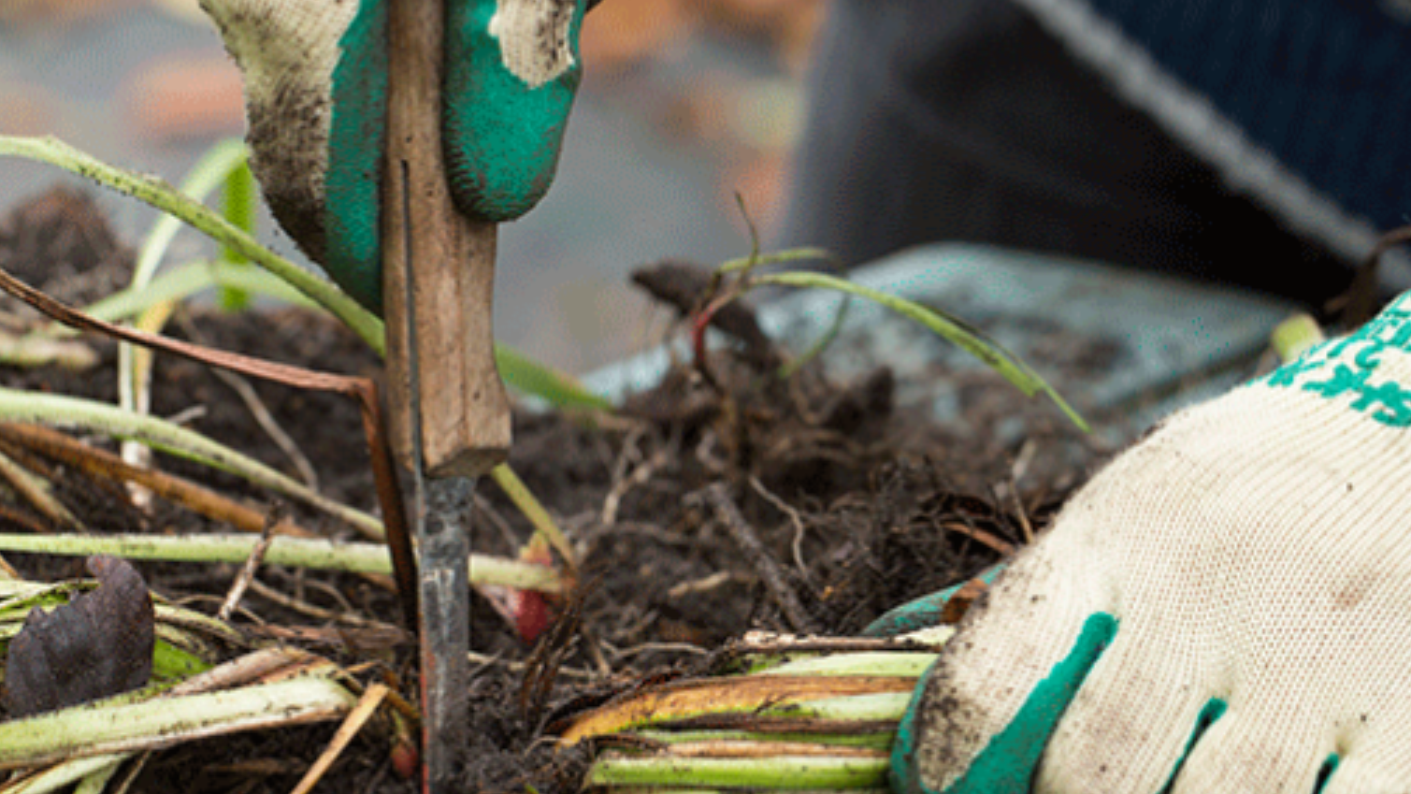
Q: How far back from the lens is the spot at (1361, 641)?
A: 13.6 in.
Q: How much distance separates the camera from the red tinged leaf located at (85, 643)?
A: 12.9 in.
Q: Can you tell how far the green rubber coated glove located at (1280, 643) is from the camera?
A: 13.5 in.
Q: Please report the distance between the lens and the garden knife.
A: 12.7 in.
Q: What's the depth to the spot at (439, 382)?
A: 12.7 in.
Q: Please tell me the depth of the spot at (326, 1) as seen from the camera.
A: 12.4 in.
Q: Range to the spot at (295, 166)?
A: 12.8 in.
